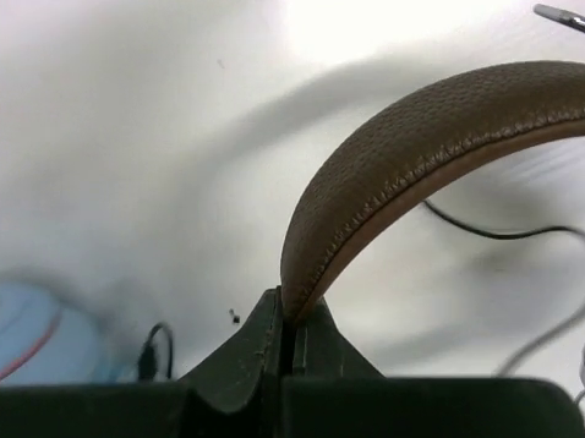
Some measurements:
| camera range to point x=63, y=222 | 225 mm. |
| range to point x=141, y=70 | 203 mm. |
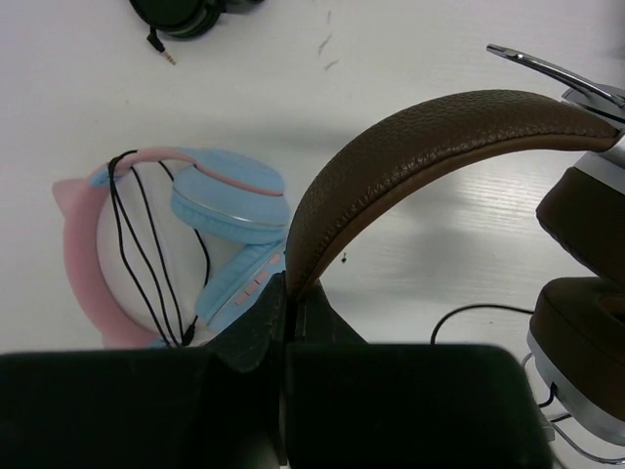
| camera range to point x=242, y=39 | 312 mm. |
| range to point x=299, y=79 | 314 mm. |
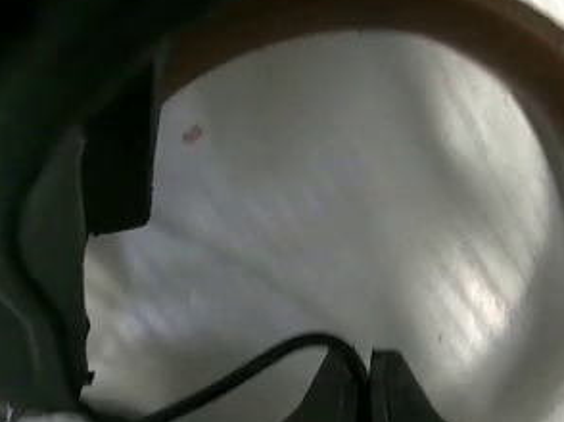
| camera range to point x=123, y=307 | 182 mm. |
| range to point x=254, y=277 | 178 mm. |
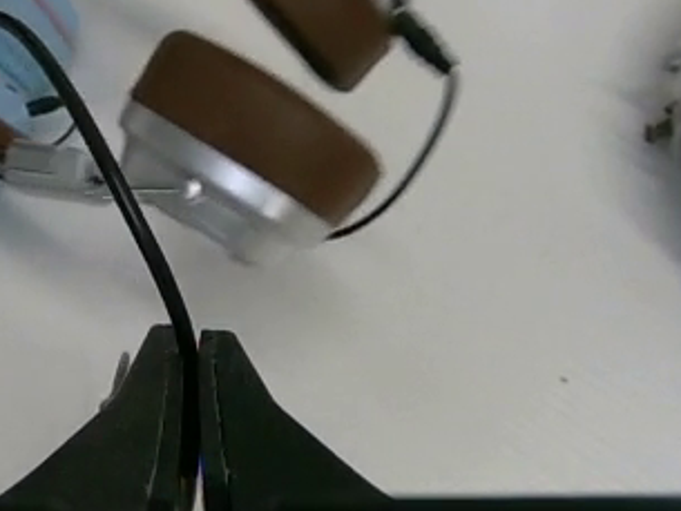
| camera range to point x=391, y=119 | 447 mm. |
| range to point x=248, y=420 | 100 mm. |
